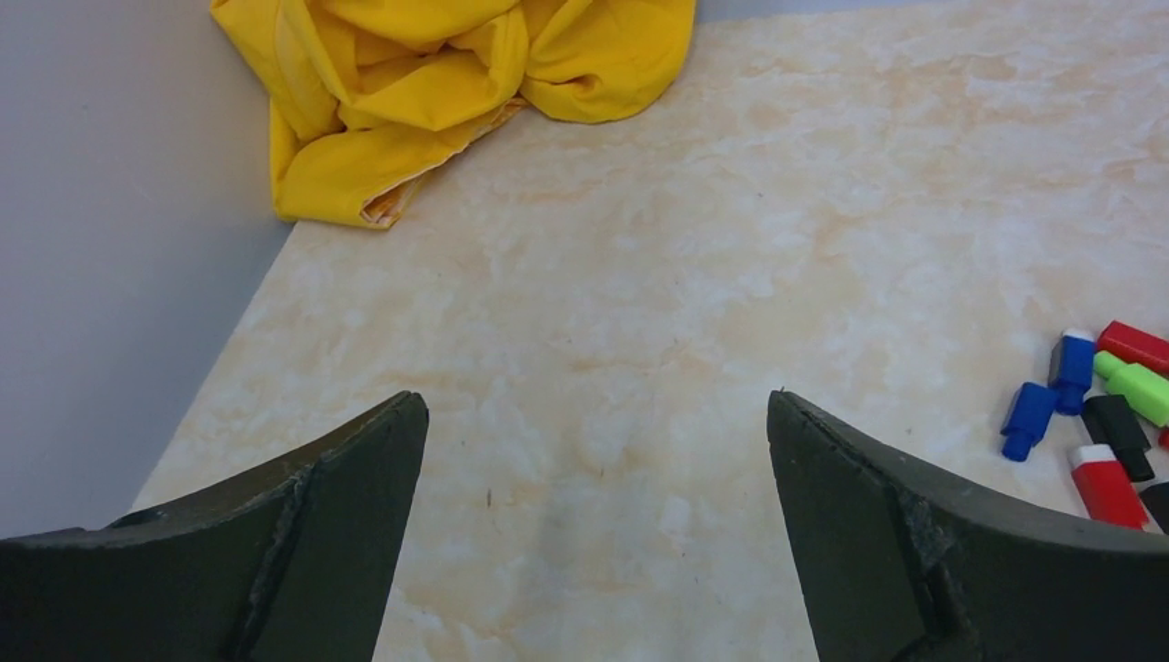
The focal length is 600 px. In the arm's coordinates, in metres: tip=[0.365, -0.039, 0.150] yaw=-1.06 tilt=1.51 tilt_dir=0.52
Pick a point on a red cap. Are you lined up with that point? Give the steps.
Red cap: at (1137, 348)
Spot straight below the gripper: (658, 558)
Error right in the image ≈ 0.208 m
Error up in the image ≈ 0.067 m
Image right, in the arm's axes = (cos(yaw), sin(yaw)) = (cos(-1.06), sin(-1.06)) = (0.489, -0.872)
Image up, in the arm's axes = (-sin(yaw), cos(yaw)) = (0.872, 0.489)
Move = error right × image right + error up × image up = 0.208 × (0.489, -0.872) + 0.067 × (0.872, 0.489) = (0.160, -0.149) m
New position = tip + move = (0.365, -0.039) + (0.160, -0.149) = (0.525, -0.188) m
Distance to move = √(0.160² + (-0.149)²) = 0.219 m
Lined up (within 0.02 m)? 0.219 ≥ 0.02, so no
